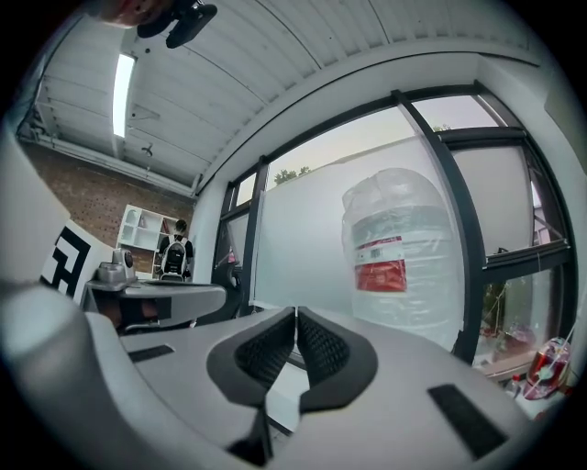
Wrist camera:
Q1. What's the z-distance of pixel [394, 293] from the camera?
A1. about 7.7 inches

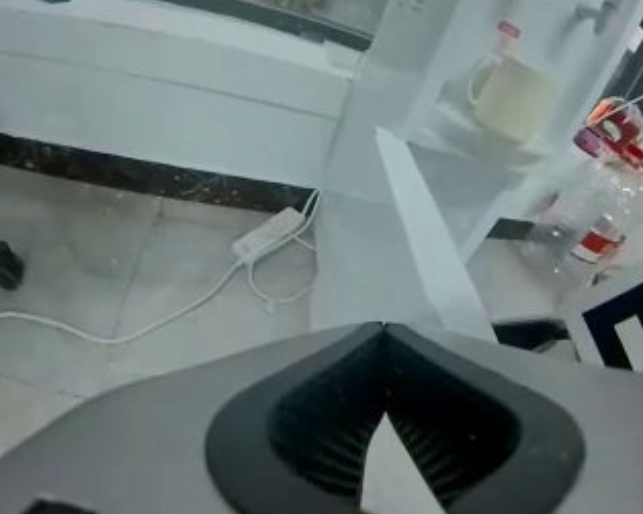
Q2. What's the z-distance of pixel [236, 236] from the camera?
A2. about 28.5 inches

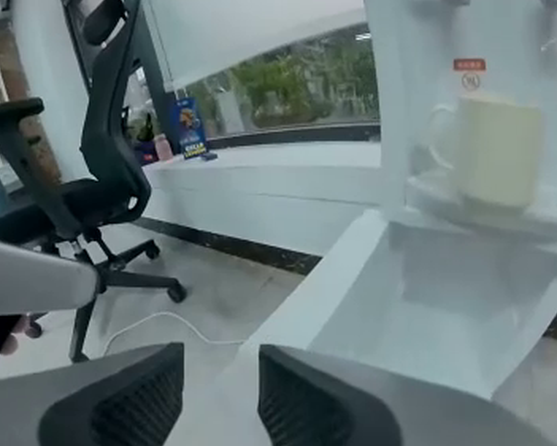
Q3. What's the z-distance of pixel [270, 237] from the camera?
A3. about 33.0 inches

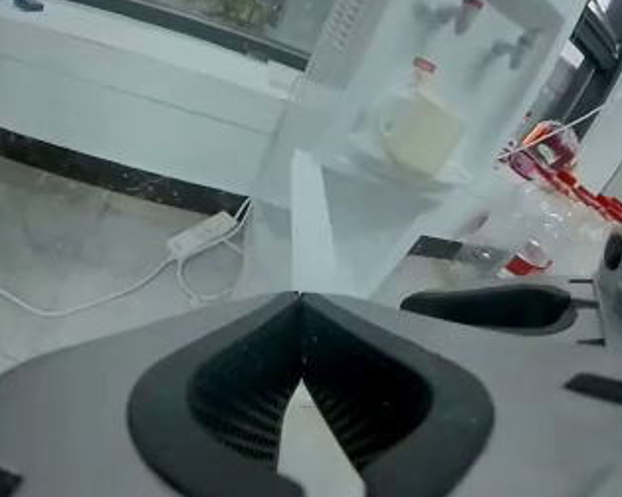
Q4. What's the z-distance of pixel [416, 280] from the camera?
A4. about 39.2 inches

